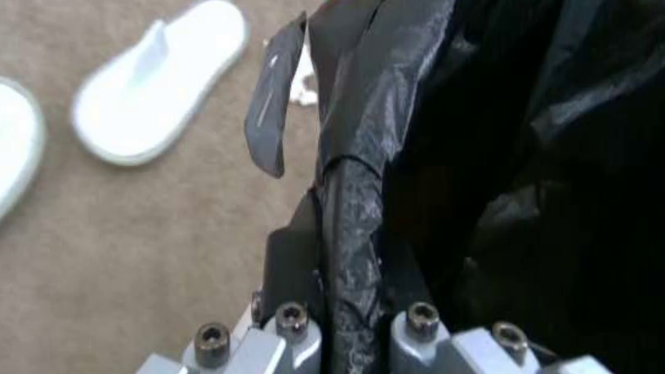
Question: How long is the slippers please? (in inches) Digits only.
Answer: 10.3

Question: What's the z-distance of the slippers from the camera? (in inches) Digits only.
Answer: 18.0

